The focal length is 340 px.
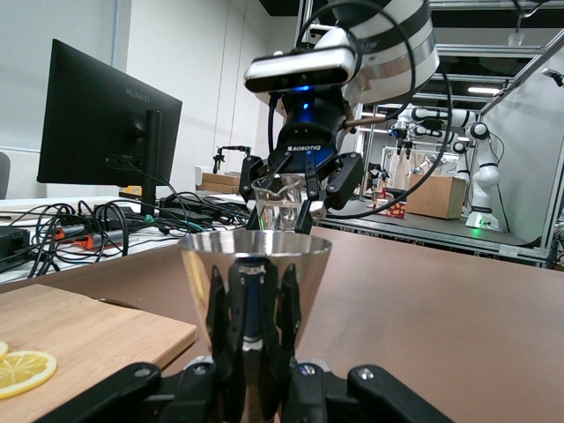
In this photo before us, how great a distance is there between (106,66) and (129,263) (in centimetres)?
56.7

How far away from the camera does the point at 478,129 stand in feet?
7.409

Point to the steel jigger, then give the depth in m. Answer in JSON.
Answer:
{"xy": [256, 300], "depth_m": 0.092}

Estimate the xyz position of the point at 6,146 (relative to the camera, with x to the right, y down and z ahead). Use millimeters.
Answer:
(-1795, -441, 2179)

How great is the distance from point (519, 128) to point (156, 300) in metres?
2.822

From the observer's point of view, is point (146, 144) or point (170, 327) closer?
point (170, 327)

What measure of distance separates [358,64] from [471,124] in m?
2.340

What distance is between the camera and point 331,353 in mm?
400

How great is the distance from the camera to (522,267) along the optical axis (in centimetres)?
110.4

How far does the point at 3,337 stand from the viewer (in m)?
0.313

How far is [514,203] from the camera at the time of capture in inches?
89.20

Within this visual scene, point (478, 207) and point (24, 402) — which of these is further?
point (478, 207)

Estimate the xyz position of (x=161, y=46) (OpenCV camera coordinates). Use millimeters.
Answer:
(-1160, -1586, 3178)

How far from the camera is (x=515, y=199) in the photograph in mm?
2263

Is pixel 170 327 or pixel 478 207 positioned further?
pixel 478 207

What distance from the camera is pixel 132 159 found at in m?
1.038

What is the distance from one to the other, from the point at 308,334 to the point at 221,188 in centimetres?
233.9

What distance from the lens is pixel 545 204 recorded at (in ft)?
5.965
